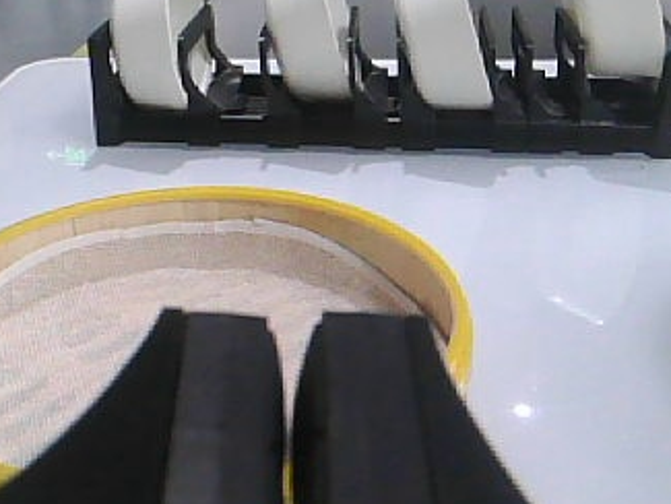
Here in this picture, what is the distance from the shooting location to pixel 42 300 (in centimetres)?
45.3

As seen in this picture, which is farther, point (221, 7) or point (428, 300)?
point (221, 7)

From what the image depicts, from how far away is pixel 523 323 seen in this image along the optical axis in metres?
0.508

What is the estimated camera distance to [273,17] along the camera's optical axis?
68.9 cm

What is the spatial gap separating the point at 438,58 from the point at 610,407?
301 mm

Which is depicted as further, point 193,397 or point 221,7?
point 221,7

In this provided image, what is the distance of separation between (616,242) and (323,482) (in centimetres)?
52.5

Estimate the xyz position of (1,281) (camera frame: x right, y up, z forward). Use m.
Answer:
(-0.147, -0.013, 0.442)

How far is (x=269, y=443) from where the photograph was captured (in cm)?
9.1

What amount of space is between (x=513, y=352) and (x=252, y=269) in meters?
0.128

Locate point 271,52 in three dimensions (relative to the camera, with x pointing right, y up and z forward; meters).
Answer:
(-0.051, 0.158, 0.792)

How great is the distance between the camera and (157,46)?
2.232 ft

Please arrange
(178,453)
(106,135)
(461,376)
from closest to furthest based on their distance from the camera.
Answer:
1. (178,453)
2. (461,376)
3. (106,135)

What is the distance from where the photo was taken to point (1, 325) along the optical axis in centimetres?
43.7

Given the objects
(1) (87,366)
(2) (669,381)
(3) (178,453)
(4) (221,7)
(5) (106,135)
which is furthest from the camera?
(4) (221,7)

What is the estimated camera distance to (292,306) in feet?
1.504

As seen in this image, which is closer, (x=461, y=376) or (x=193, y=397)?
(x=193, y=397)

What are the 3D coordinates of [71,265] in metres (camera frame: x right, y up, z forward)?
(-0.122, -0.006, 0.465)

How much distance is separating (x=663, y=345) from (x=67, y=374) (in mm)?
273

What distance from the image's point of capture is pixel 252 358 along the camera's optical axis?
10.5 centimetres

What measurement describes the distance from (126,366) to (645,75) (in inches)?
25.24

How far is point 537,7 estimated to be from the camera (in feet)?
3.279

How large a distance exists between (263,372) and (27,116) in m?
0.723
